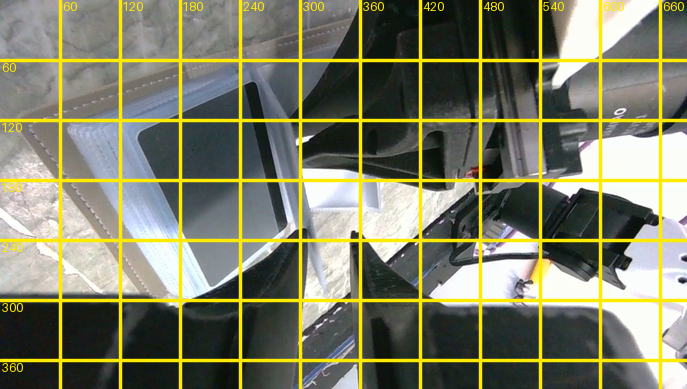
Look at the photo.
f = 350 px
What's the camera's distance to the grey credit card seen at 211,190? around 14.8 centimeters
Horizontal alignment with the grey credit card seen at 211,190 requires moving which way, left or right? left
